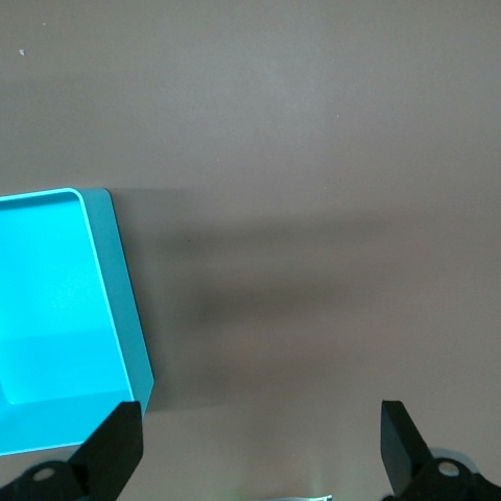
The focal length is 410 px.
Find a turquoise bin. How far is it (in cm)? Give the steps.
Pixel: (49, 354)
Opposite edges: (22, 194), (56, 446)
Span in pixels = √((56 − 22)² + (446 − 194)²) = 254 px
Actual span ≈ 33.5 cm
Distance from the camera = focal length × actual span / span in pixels = 410 × 33.5 / 254 = 54.1 cm
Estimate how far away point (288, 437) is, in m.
0.65
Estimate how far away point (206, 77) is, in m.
0.50
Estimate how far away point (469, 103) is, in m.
0.52
